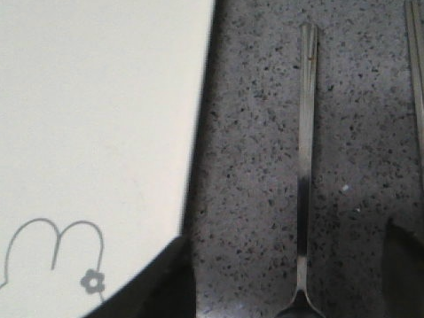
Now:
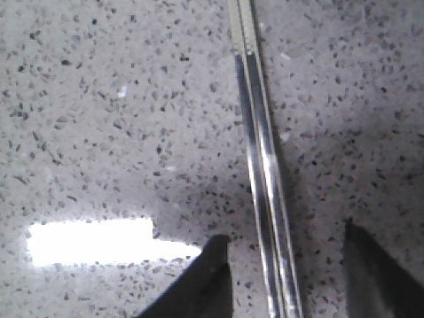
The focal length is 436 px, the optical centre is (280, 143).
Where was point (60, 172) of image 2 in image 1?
[283, 135]
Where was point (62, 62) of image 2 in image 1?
[294, 65]
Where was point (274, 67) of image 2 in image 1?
out of view
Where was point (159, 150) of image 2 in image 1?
[352, 126]
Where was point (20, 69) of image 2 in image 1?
[267, 67]
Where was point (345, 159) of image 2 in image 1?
out of view
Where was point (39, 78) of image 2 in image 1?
[278, 74]
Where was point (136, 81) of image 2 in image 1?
[341, 81]
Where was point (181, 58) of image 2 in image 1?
[373, 69]
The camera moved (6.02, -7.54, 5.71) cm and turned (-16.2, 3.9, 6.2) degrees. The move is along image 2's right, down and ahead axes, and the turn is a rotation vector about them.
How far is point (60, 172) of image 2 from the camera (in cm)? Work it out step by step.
Same point in image 1: (283, 135)
Lens distortion: small
With the camera's turn undone = (283, 135) rotated by (16.2, -3.9, -6.2) degrees = (245, 9)
Parallax in x = 245 - 60 = 185 px
Pixels from centre = 245 - 280 = -35 px
Depth = (focal length * move right - pixels from centre * move ahead) / parallax = (436 * 6.02 - (-35) * 5.71) / 185 = (2624.72 - (-199.85)) / 185 = 2824.57 / 185 = 15.3 cm
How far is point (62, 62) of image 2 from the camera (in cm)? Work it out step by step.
Same point in image 1: (294, 65)
Lens distortion: small
With the camera's turn undone = (294, 65) rotated by (16.2, -3.9, -6.2) degrees = (248, -72)
Parallax in x = 248 - 62 = 186 px
Pixels from centre = 248 - 280 = -32 px
Depth = (focal length * move right - pixels from centre * move ahead) / parallax = (436 * 6.02 - (-32) * 5.71) / 186 = (2624.72 - (-182.72)) / 186 = 2807.44 / 186 = 15.1 cm
